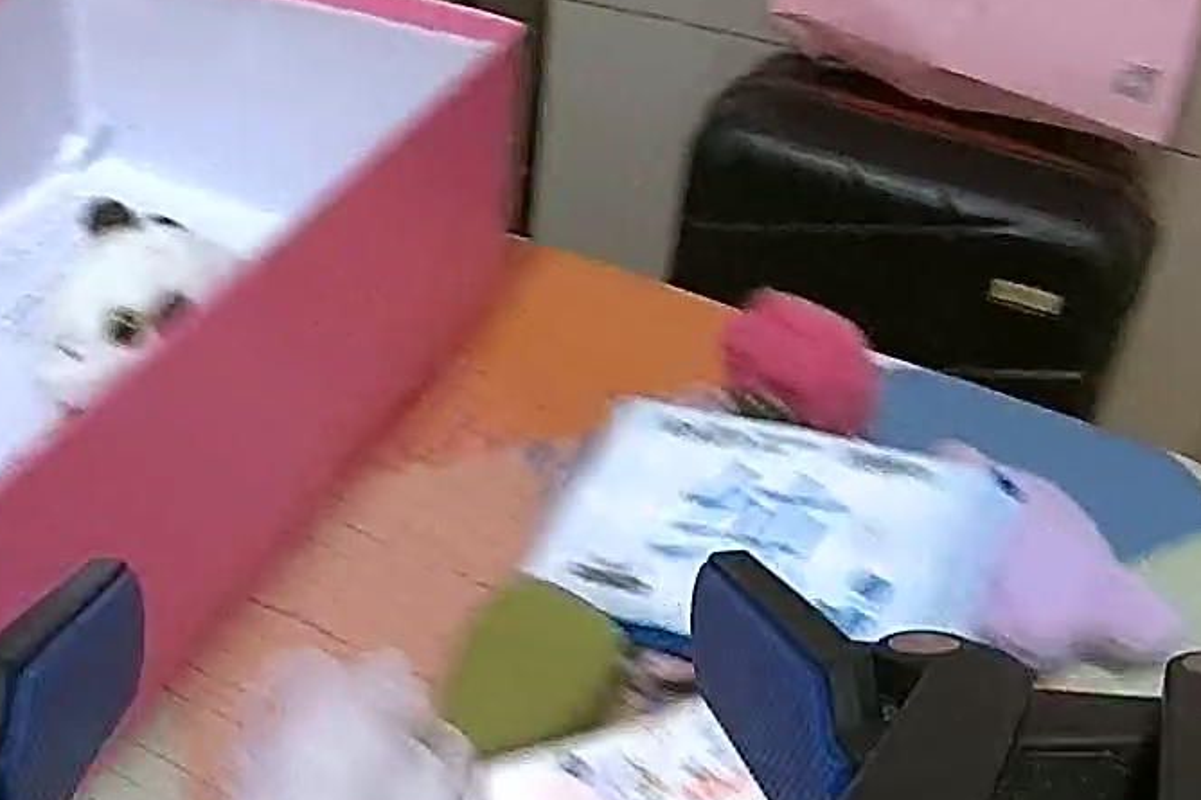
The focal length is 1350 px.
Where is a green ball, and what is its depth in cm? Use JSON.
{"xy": [536, 660], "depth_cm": 32.3}
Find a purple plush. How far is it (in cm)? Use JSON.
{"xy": [1067, 549], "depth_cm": 34.2}
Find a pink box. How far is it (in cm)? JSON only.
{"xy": [254, 403], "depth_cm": 34.7}
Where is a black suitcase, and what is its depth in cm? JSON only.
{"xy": [903, 207], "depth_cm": 90.5}
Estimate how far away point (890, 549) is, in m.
0.326
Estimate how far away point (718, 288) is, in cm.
100.9
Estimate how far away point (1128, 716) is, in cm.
8.5
